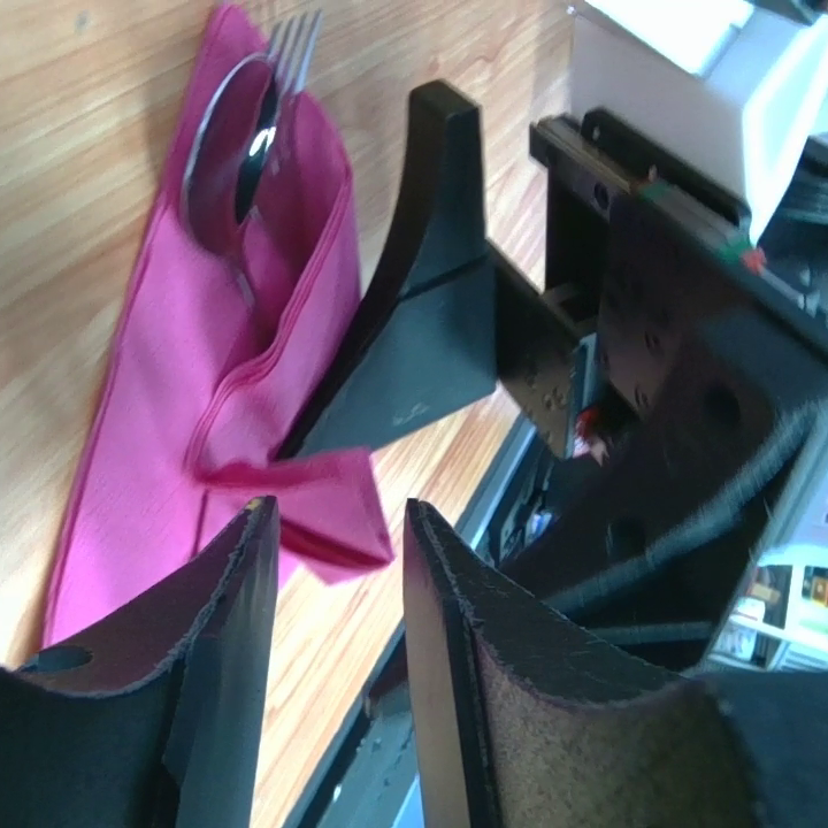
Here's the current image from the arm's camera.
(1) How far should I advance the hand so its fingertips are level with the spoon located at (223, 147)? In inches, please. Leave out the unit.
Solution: 3
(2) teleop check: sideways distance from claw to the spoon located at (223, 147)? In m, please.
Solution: left: 0.03
